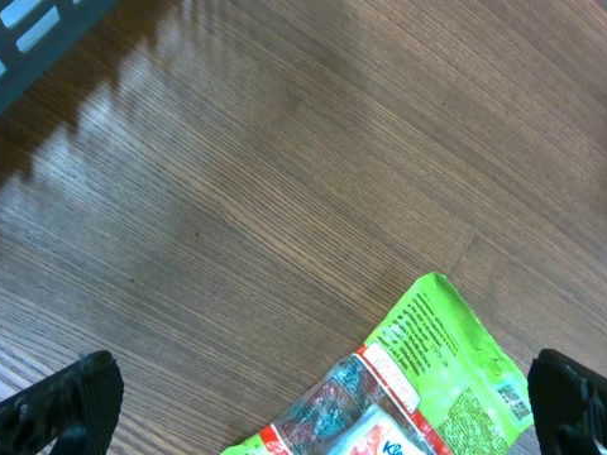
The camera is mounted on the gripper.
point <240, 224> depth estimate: 26.5 centimetres
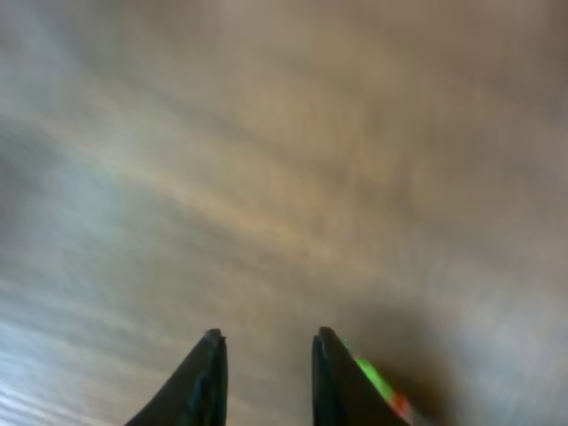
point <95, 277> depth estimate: 19.8 centimetres
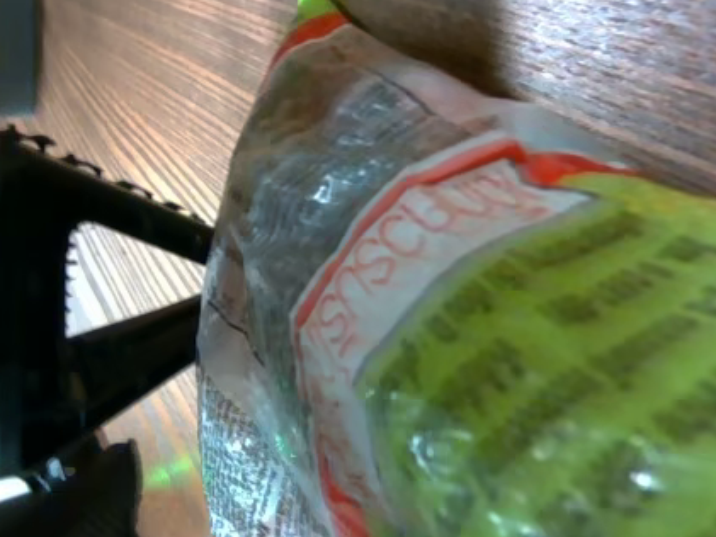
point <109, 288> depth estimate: 28.9 centimetres
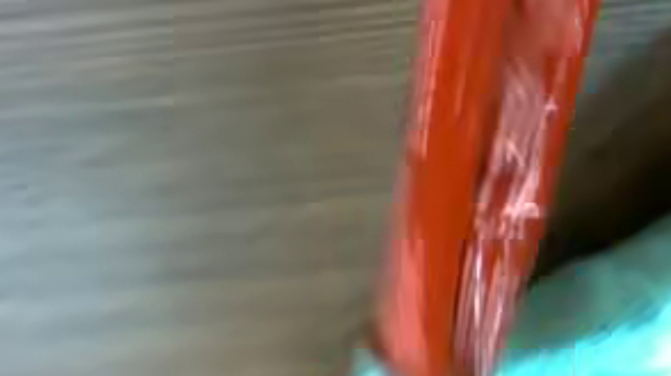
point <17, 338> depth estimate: 18.4 centimetres
